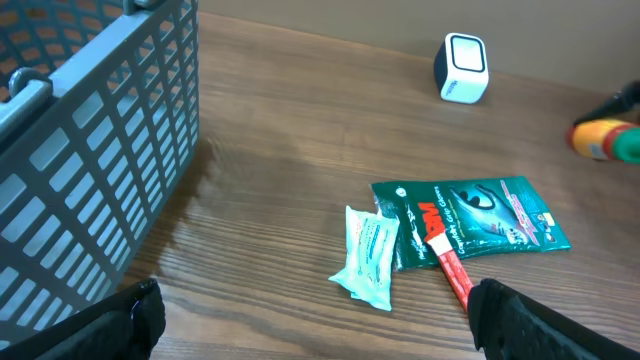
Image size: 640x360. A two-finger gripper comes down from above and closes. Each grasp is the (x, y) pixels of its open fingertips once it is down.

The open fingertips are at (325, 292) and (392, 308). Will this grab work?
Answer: No

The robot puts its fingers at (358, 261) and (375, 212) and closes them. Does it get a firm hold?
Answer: No

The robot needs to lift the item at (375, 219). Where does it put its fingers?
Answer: [[334, 249], [396, 265]]

